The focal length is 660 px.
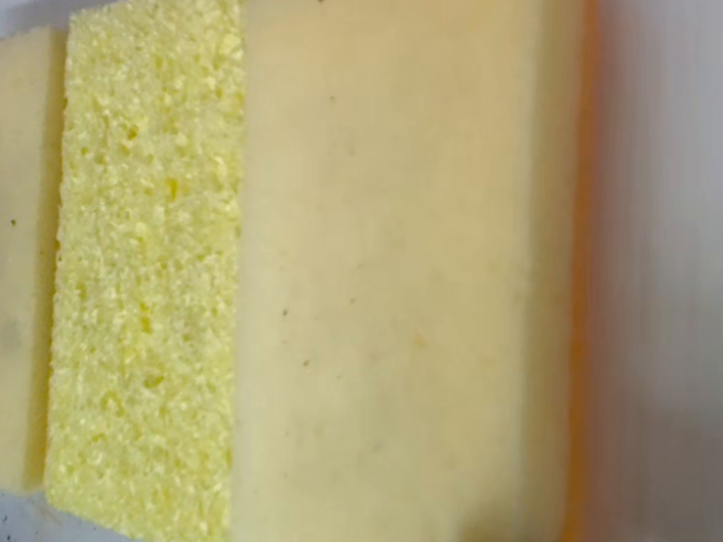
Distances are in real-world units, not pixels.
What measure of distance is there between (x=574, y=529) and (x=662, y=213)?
5.5 cm

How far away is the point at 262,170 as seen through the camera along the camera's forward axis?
137 millimetres

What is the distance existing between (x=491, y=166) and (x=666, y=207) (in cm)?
3.1

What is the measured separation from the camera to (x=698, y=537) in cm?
10.1

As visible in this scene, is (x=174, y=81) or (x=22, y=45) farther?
(x=22, y=45)

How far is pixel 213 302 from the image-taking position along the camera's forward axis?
15.6 centimetres

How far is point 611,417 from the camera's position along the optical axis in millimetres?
110

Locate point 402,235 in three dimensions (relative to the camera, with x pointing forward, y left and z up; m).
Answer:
(0.112, -0.008, 0.006)

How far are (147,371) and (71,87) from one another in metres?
0.077

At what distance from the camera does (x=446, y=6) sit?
10.5 cm

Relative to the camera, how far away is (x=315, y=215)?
12.7 centimetres

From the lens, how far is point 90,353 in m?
0.189

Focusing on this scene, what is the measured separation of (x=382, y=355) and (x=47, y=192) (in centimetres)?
12.5

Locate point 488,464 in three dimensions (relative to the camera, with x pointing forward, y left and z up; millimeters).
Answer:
(100, -20, -27)

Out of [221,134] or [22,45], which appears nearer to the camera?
[221,134]

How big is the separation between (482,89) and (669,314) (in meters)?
0.047

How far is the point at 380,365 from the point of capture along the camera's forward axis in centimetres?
11.5

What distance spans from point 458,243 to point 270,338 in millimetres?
48

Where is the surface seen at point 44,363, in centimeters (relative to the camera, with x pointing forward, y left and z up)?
(20.0, 8.1, -2.2)

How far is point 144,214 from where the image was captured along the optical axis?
174 millimetres
